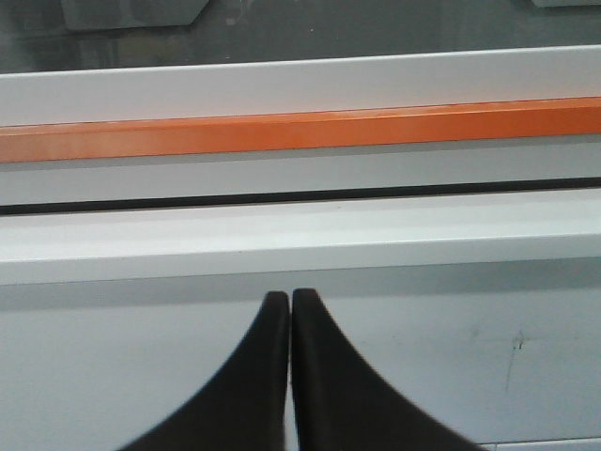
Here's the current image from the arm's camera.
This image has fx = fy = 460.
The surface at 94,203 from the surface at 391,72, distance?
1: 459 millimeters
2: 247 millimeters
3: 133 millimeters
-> 2
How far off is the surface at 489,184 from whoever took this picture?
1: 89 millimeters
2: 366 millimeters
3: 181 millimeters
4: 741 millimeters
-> 2
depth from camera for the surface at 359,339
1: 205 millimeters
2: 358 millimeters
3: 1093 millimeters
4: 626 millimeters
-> 2
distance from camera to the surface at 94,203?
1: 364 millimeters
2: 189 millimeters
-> 1
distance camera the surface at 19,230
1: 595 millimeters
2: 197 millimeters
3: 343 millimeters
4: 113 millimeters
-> 3
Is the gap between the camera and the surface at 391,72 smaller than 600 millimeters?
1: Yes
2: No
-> 1
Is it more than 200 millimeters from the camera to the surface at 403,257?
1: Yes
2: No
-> 1
